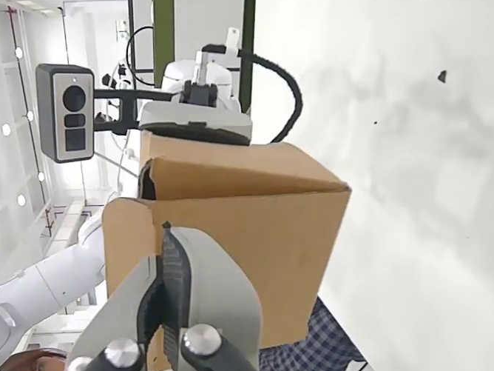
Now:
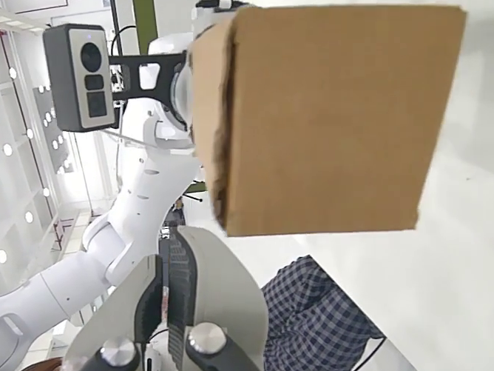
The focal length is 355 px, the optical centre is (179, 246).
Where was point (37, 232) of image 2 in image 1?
[28, 215]
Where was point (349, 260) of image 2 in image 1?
[346, 287]
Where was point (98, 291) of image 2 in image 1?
[92, 285]
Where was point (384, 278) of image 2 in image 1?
[377, 314]
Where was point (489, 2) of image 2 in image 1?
out of view
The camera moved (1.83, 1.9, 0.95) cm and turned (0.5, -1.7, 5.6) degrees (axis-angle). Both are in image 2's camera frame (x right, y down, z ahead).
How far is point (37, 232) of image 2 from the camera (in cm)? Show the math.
In image 1: (28, 215)
Lens distortion: small
Without the rotation = (28, 215) rotated by (-0.5, 1.7, -5.6) degrees = (38, 233)
Disparity in x = 38 - 37 = 1 px, too small to triangulate
Estimated depth ≈ 656.1 cm
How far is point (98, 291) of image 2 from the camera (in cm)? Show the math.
In image 1: (92, 285)
Lens distortion: small
Without the rotation = (92, 285) rotated by (-0.5, 1.7, -5.6) degrees = (107, 296)
Disparity in x = 107 - 98 = 9 px, too small to triangulate
Estimated depth ≈ 58.7 cm
